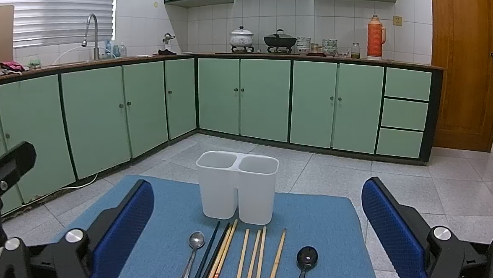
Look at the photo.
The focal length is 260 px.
Query: Dragging a cursor across the photo from the right edge to the left edge, which would it pass first, the metal spoon at x=195, y=239 or the black spoon at x=307, y=257?
Result: the black spoon
Query: Approaching the metal spoon at x=195, y=239 to sweep it over to the black spoon at x=307, y=257: come at it from the right or left, in camera terms?
Result: left
